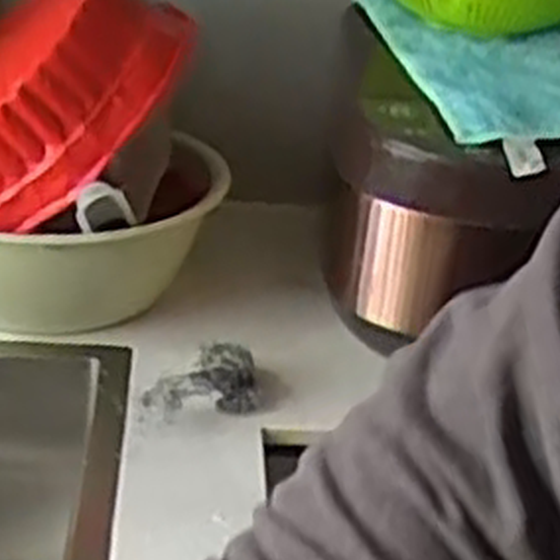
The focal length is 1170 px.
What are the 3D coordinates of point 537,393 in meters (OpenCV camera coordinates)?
(0.071, 0.032, 0.328)

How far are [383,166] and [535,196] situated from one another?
0.099 metres

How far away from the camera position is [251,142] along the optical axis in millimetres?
1161

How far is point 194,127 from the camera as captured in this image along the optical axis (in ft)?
3.626

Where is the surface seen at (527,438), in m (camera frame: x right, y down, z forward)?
(0.071, 0.046, 0.341)

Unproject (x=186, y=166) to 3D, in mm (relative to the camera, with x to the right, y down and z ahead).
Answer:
(-80, -95, 996)

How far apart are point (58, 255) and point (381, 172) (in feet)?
0.765

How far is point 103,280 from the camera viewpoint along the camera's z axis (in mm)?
866

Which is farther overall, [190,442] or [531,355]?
[190,442]

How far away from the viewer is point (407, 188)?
784mm

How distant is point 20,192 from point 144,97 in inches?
4.34

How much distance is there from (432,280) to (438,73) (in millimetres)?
145

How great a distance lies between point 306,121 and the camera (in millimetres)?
1193

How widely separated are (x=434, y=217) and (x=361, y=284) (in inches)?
2.92

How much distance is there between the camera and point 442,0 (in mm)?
873

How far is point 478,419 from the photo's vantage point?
34.4 cm

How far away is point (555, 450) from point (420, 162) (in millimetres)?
467

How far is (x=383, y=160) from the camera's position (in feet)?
2.571

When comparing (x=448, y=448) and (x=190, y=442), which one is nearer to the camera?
(x=448, y=448)

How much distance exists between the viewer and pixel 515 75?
0.841 m
